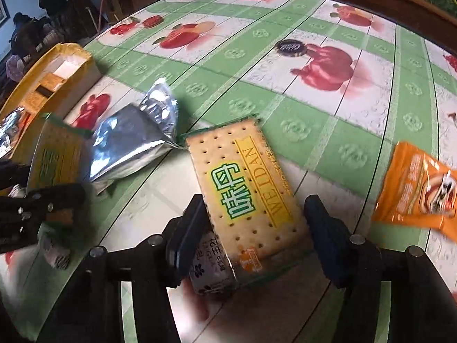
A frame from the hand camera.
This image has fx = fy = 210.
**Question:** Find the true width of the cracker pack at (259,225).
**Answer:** 1.8 inches

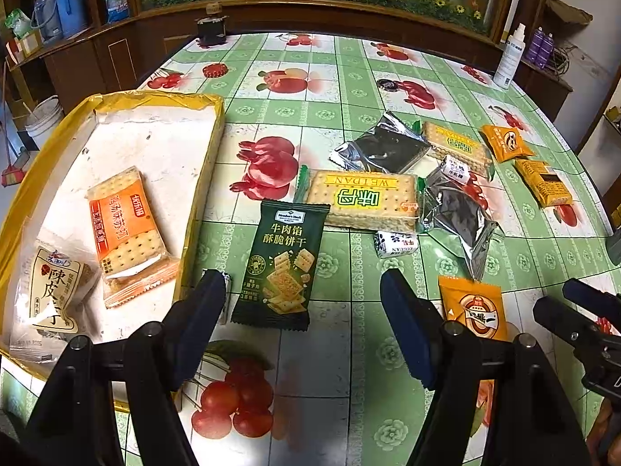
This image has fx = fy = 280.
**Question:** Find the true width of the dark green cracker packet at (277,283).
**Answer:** 1.8 inches

